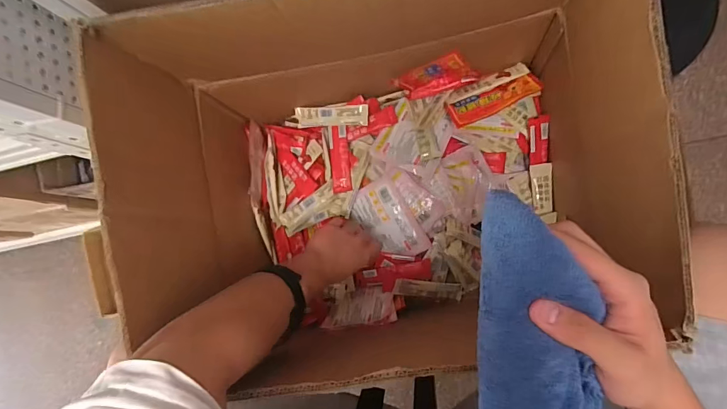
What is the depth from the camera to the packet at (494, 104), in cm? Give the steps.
Edge pixels: (451, 119), (542, 84)
True size across the line of sight: about 15.6 cm
Size in pixels = sqrt((542 - 451)^2 + (119 - 84)^2) = 97 px
Focal length: about 400 px
Depth = focal length * true size / size in pixels = 400 * 15.6 / 97 = 64.3 cm
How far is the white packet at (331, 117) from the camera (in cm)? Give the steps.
Edge pixels: (294, 117), (368, 114)
True size across the line of sight: about 13.0 cm
Size in pixels = sqrt((368 - 294)^2 + (117 - 114)^2) = 74 px
Depth = focal length * true size / size in pixels = 400 * 13.0 / 74 = 70.3 cm
